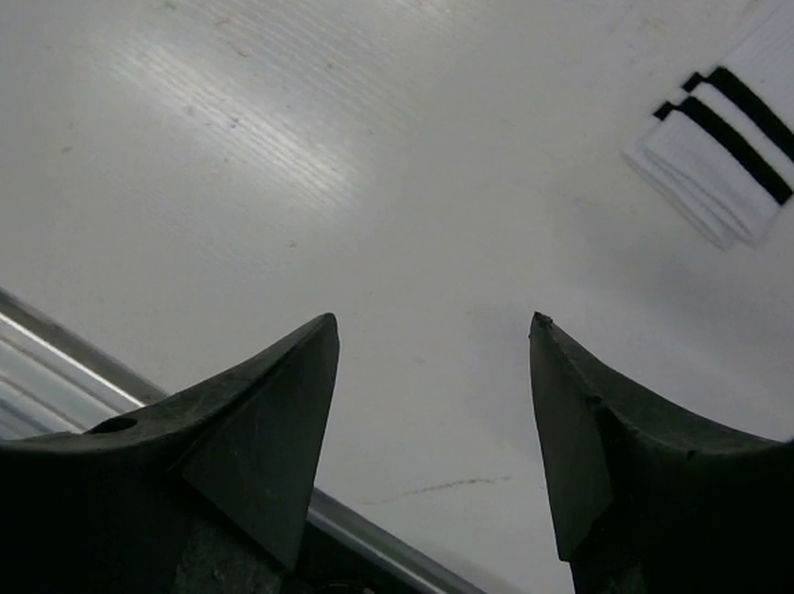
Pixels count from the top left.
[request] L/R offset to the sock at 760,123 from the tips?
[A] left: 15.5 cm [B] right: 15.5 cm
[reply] B
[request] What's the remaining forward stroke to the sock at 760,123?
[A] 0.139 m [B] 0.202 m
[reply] A
